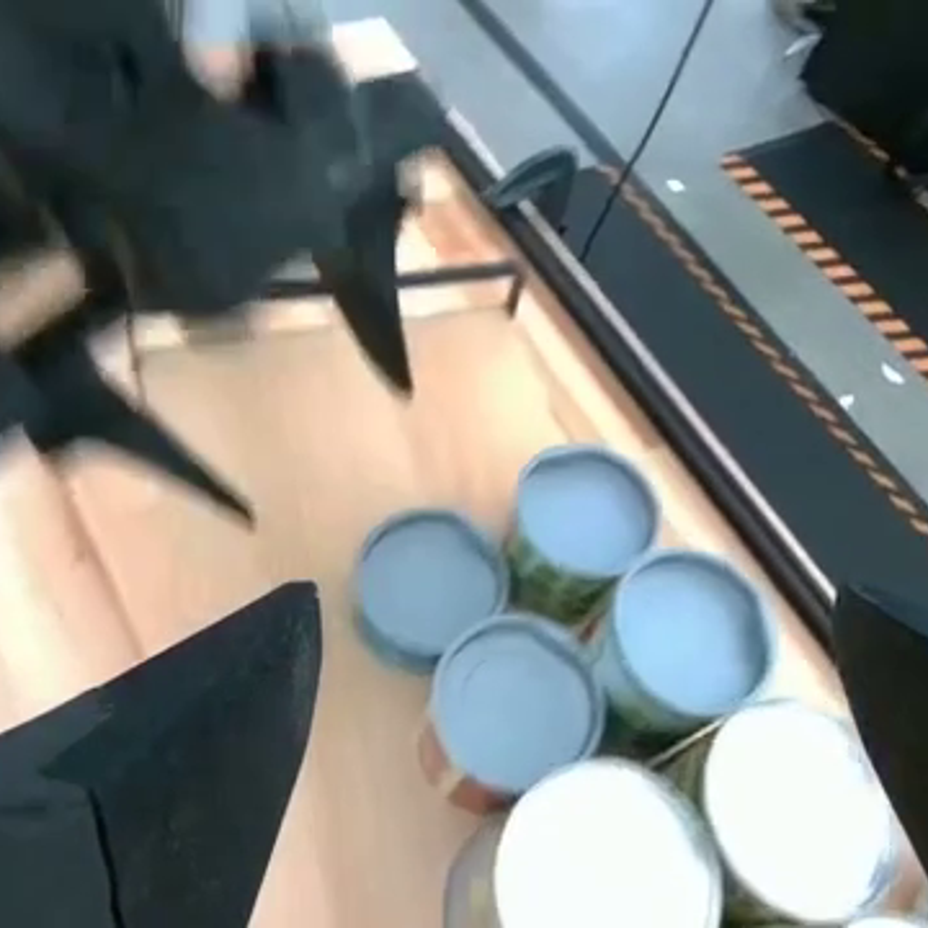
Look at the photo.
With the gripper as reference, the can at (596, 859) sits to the right.
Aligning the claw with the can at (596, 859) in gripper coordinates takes 1 cm to the right and 14 cm down.
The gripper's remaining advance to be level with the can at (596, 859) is 9 cm.
